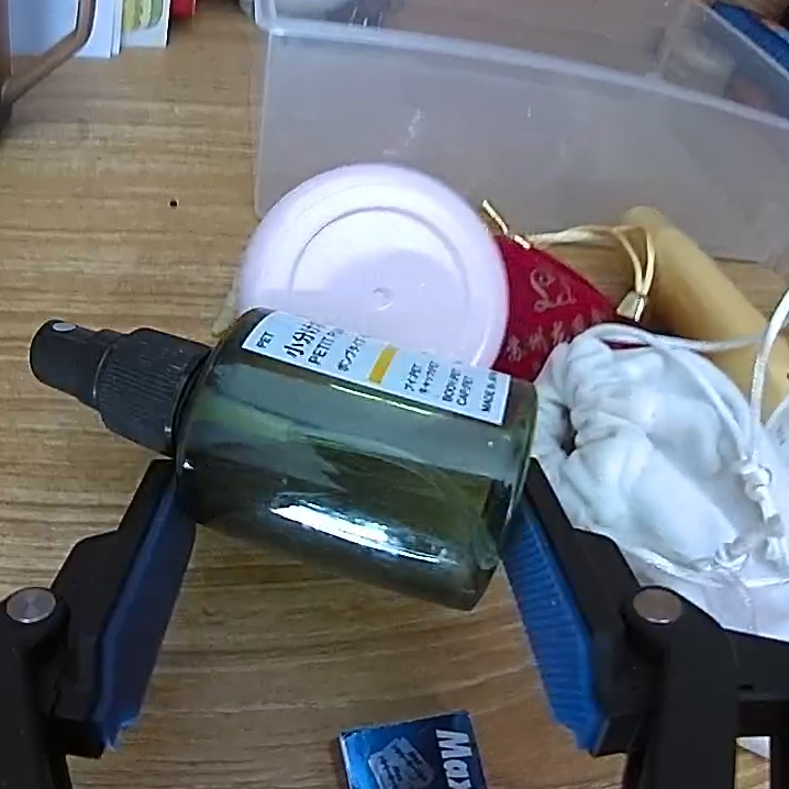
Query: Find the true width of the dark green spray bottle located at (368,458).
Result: I'd estimate 3.7cm.
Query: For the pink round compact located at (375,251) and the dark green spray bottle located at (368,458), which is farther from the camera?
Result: The pink round compact is farther.
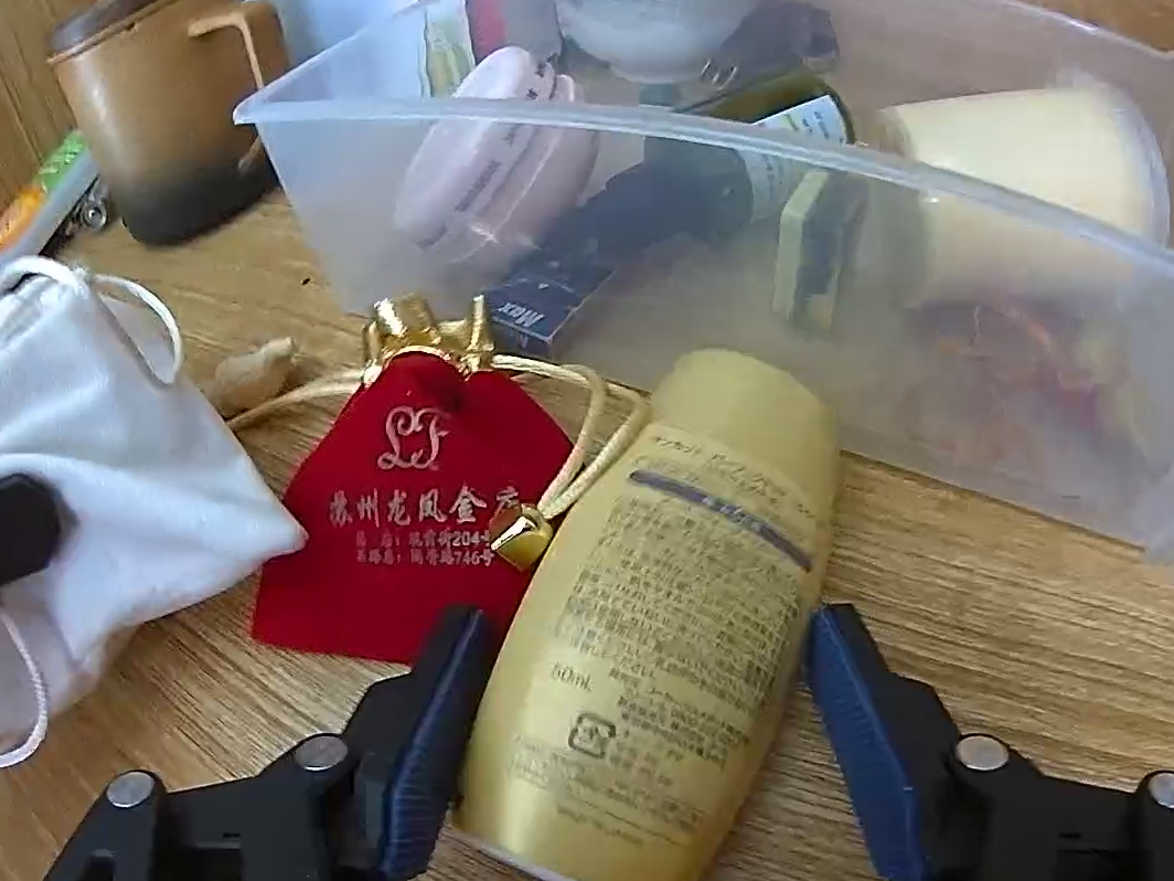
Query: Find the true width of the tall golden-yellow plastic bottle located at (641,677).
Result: I'd estimate 4.4cm.
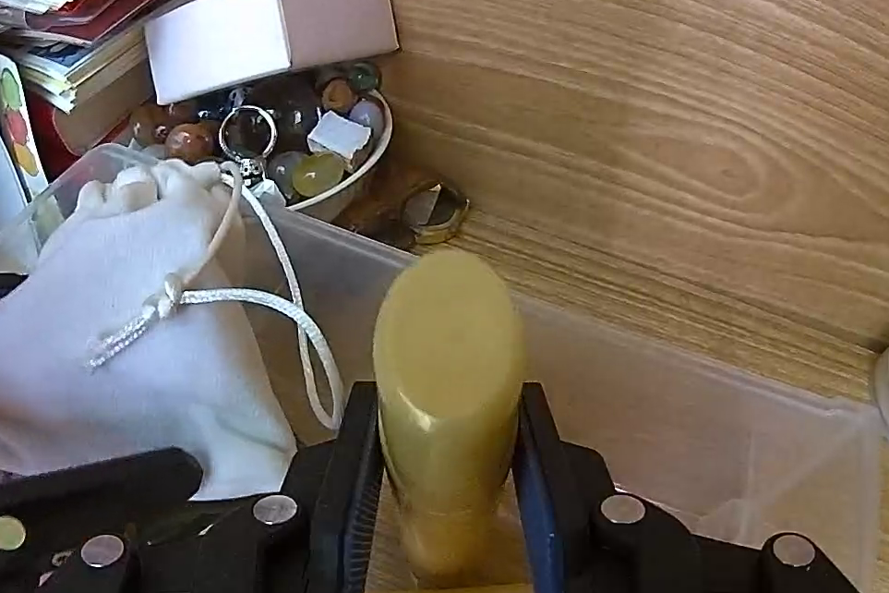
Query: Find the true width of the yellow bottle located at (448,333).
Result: I'd estimate 2.1cm.
